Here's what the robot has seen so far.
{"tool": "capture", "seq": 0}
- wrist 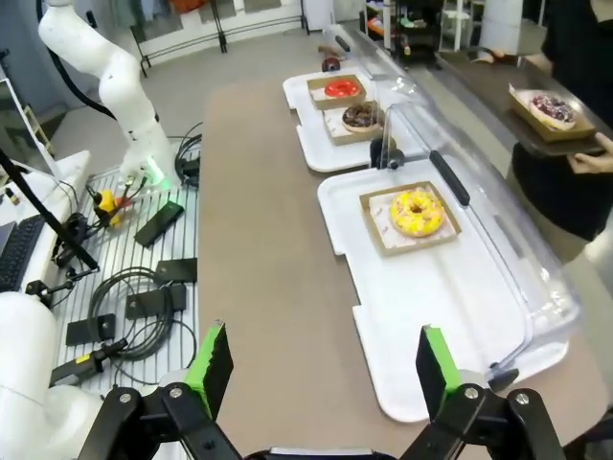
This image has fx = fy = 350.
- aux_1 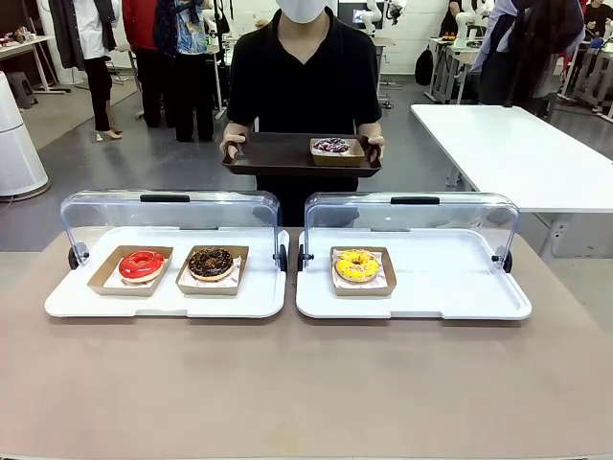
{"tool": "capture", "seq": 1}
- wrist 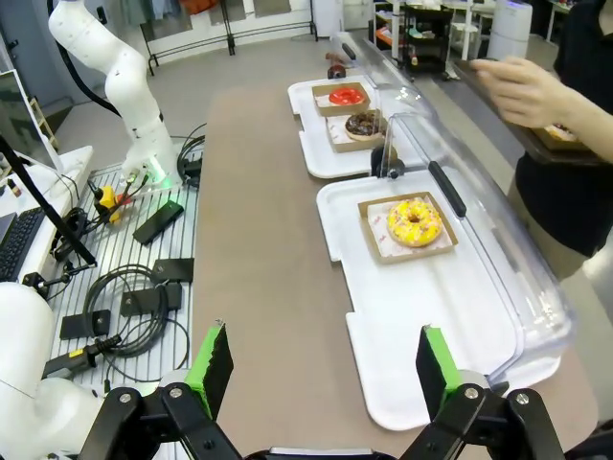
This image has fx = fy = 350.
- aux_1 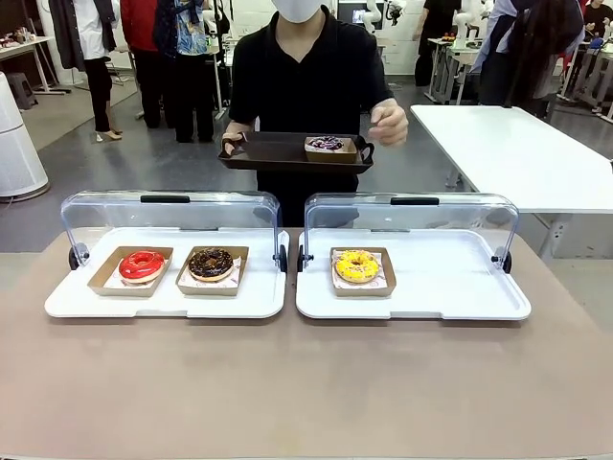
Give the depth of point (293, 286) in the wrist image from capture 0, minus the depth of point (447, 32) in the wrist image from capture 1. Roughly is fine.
-207 cm
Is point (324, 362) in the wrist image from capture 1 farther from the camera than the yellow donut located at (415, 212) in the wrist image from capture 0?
Nope
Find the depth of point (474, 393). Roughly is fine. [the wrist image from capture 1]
9 cm
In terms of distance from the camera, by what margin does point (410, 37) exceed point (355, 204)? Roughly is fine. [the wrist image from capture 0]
205 cm
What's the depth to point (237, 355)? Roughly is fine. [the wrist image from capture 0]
49 cm
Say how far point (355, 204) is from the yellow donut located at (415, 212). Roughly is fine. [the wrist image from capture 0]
11 cm
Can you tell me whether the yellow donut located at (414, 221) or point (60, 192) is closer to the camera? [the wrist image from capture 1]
The yellow donut located at (414, 221)
